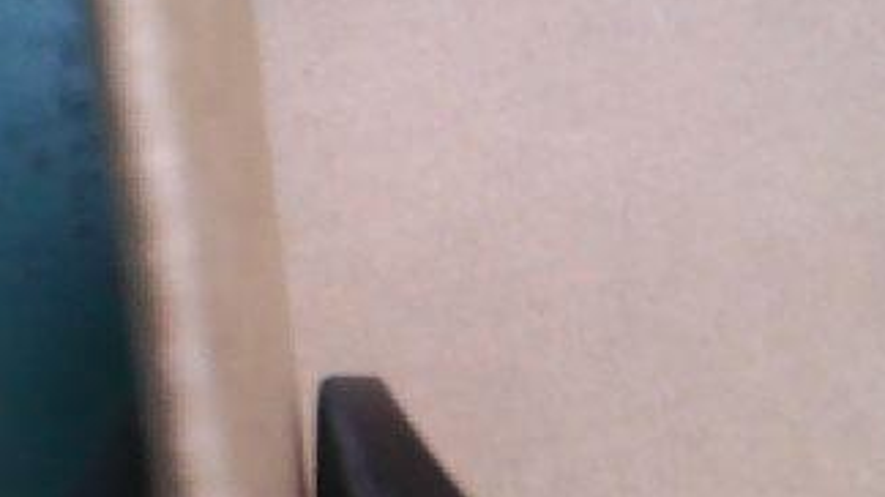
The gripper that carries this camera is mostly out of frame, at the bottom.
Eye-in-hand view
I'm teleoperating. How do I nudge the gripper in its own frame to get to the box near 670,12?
Right: 5.5 cm, up: 2.3 cm, forward: 7.2 cm
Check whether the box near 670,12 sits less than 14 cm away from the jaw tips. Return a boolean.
True
